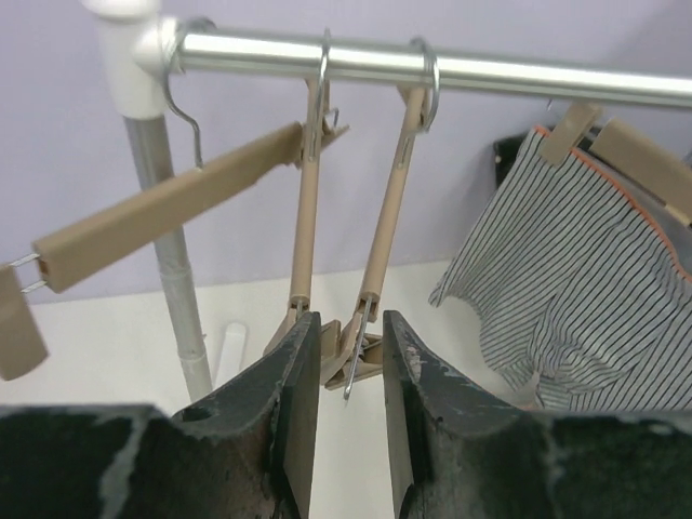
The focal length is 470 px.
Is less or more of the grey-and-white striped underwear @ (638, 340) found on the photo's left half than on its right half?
Less
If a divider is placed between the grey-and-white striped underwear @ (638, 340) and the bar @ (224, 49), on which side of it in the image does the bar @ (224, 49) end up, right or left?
Left
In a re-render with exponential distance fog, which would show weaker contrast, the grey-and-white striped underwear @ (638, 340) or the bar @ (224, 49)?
The grey-and-white striped underwear
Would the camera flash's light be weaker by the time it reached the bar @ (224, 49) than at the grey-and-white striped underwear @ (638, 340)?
No
